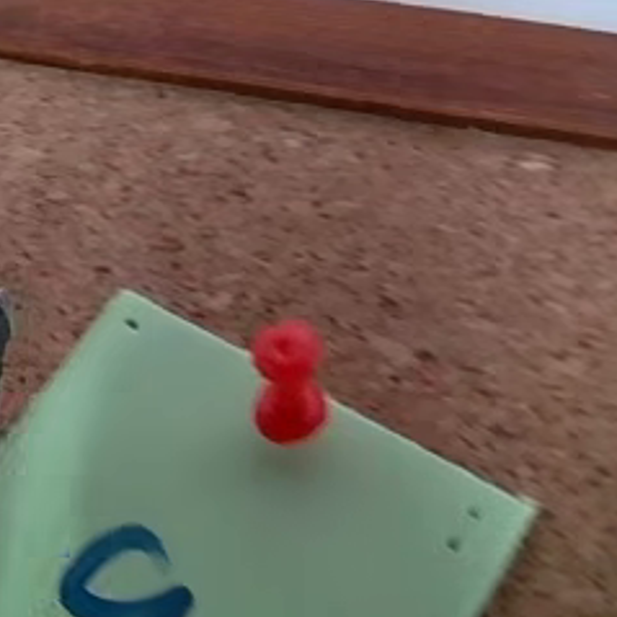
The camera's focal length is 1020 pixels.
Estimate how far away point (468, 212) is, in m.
0.125
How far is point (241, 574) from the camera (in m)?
0.104
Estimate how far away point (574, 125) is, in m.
0.129
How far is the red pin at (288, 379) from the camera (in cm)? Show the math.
Real span ≈ 1.3 cm
Edge pixels: (286, 321), (291, 442)
Span in pixels = √((291 - 286)² + (442 - 321)²) = 121 px
Depth = focal length · real span / span in pixels = 1020 · 1.3 / 121 = 11.0 cm
